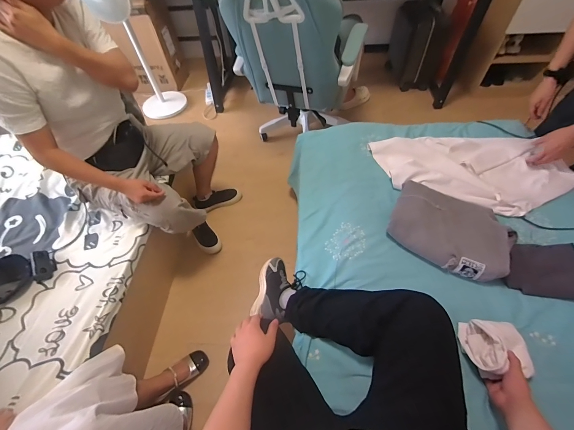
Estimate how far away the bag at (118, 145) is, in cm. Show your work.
Edges: (138, 128), (99, 169)
True size: about 21.3 cm
Apparent size = sqrt((138 - 99)^2 + (169 - 128)^2) = 57 px
Focal length: about 280 px
Distance from the camera = focal length * true size / apparent size = 280 * 21.3 / 57 = 104.6 cm
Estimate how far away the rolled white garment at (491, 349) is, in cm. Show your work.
Edges: (461, 348), (527, 348)
True size: about 16.8 cm
Apparent size = 527 - 461 = 66 px
Distance from the camera = focal length * true size / apparent size = 280 * 16.8 / 66 = 71.3 cm
